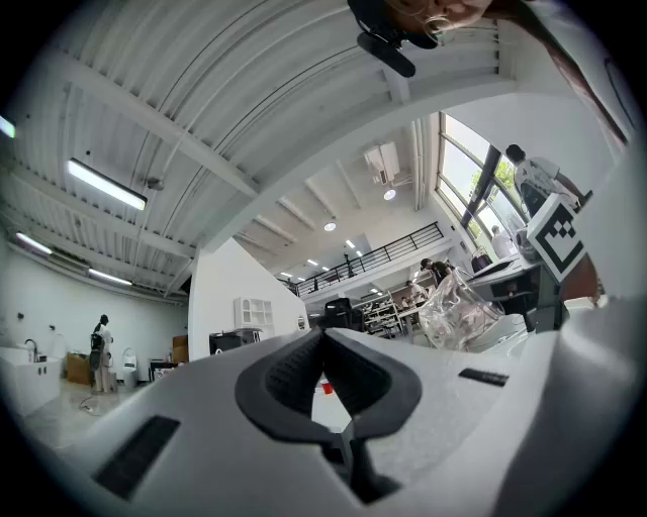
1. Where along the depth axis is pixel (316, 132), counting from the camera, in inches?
About 53 in.
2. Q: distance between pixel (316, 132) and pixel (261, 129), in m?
My estimate is 0.57 m.
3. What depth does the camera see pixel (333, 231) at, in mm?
It's about 8475 mm away.
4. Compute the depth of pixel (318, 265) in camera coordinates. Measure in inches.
It's 349 in away.
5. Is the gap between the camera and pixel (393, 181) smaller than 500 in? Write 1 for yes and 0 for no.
1
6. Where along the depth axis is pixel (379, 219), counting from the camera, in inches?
It's about 293 in away.
